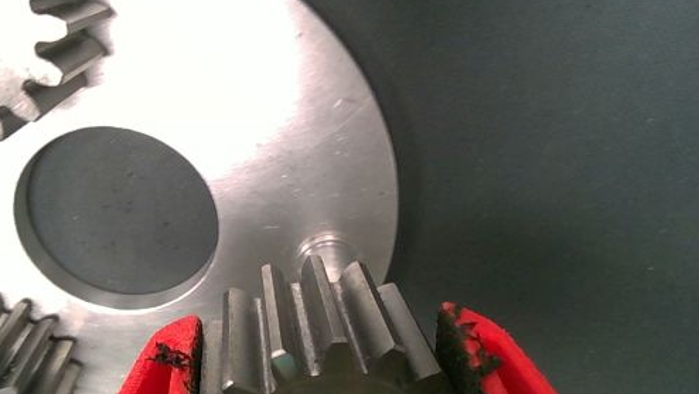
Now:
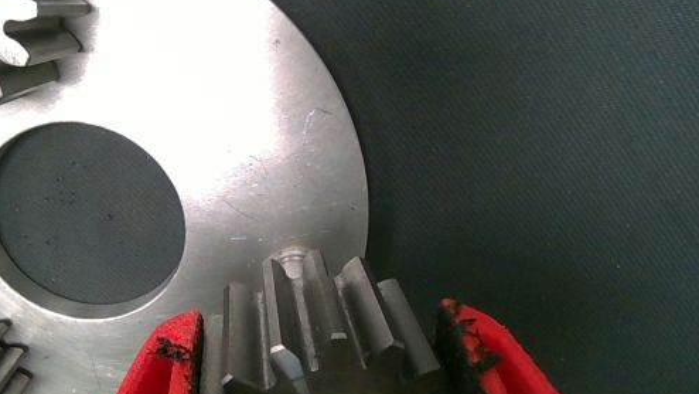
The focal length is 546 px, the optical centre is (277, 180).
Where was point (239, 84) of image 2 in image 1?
[265, 79]
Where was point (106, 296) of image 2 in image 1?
[146, 287]
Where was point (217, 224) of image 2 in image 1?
[249, 215]
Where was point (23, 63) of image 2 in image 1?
[57, 82]
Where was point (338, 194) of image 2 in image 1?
[368, 180]
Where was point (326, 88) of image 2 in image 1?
[351, 77]
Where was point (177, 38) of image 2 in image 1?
[200, 38]
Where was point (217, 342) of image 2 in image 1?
on the gripper
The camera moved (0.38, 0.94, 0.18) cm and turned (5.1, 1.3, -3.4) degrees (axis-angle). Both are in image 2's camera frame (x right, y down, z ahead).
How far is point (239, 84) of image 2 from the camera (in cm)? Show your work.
Same point in image 1: (265, 79)
Lens distortion: small
With the camera's turn undone = (265, 79) rotated by (-5.1, -1.3, 3.4) degrees = (257, 128)
Disparity in y = 128 - 84 = 44 px
Pixels from centre = 128 - 180 = -52 px
Depth = (focal length * move down - pixels from centre * move ahead) / disparity = (546 * 0.94 - (-52) * 0.18) / 44 = (513.24 - (-9.36)) / 44 = 522.6 / 44 = 11.9 cm
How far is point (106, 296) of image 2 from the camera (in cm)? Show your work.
Same point in image 1: (146, 287)
Lens distortion: small
With the camera's turn undone = (146, 287) rotated by (-5.1, -1.3, 3.4) degrees = (122, 331)
Disparity in y = 331 - 296 = 35 px
Pixels from centre = 331 - 180 = 151 px
Depth = (focal length * move down - pixels from centre * move ahead) / disparity = (546 * 0.94 - 151 * 0.18) / 35 = (513.24 - 27.18) / 35 = 486.06 / 35 = 13.9 cm
